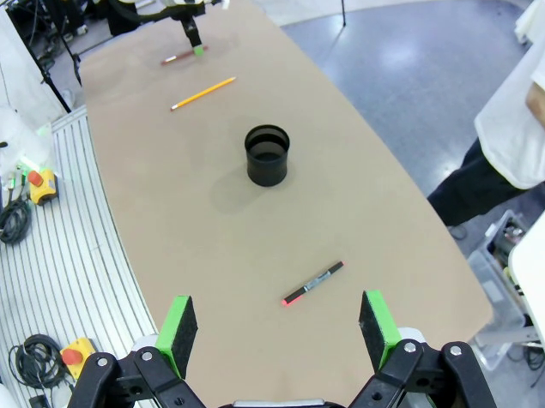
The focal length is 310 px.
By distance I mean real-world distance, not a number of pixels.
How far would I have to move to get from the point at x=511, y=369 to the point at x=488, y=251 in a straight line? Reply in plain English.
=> Looks like 75.7 cm.
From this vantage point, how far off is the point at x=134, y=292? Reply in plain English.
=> That's 67.4 cm.
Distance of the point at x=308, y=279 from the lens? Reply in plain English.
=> The camera is 55.5 cm from the point at x=308, y=279.
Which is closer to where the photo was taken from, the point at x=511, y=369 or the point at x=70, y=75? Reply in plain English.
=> Closer: the point at x=511, y=369
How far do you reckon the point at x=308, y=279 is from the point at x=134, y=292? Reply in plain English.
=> I'd say 42.0 cm.
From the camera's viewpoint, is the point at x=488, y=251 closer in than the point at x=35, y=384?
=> No.
